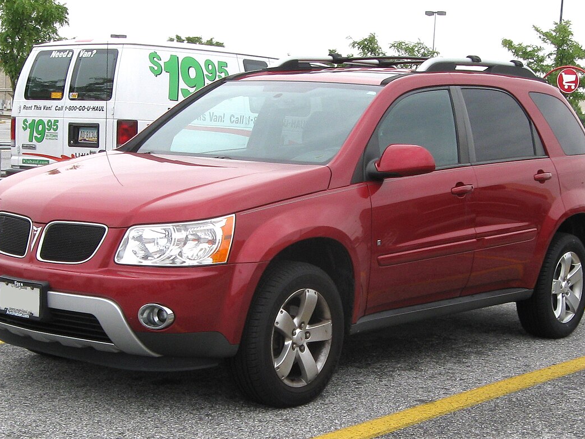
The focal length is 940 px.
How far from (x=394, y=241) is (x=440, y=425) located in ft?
3.38

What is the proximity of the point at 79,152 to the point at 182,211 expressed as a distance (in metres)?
8.26

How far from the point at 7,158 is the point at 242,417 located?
70.6ft

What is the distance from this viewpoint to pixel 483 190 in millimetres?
5435

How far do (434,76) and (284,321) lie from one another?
1.96 m

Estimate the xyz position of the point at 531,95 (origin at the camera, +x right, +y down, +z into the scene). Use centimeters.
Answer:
(158, -82, 622)

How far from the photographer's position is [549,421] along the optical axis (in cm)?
441

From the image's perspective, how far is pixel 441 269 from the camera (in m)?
5.21

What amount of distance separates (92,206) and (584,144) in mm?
3833

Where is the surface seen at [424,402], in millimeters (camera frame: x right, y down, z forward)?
(647, 899, 4616)

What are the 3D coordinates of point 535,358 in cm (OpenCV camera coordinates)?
(146, 83, 565)

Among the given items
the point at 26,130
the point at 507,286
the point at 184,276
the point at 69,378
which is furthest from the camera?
the point at 26,130

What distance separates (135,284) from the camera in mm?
3945

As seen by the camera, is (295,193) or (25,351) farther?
(25,351)

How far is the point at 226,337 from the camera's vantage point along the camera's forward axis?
4.09 metres

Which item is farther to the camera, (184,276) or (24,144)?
(24,144)

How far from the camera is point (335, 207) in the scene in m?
4.57

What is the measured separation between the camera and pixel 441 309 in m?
5.31

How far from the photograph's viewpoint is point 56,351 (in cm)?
427

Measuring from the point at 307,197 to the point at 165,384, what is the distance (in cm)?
122

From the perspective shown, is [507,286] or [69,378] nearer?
[69,378]

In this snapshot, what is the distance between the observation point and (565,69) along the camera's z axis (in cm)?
2763

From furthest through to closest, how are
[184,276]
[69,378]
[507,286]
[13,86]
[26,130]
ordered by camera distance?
1. [13,86]
2. [26,130]
3. [507,286]
4. [69,378]
5. [184,276]
